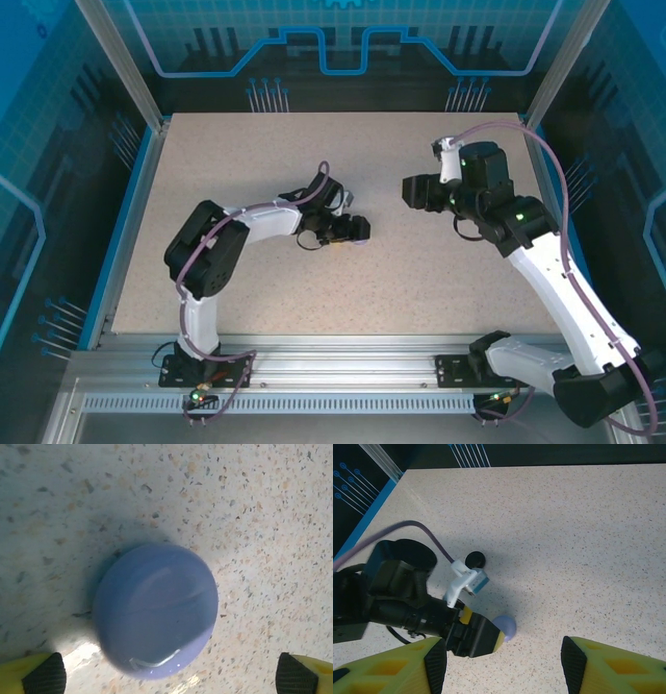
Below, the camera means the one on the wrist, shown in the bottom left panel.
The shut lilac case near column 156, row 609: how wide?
47 mm.
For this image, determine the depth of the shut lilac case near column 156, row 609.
94 mm.
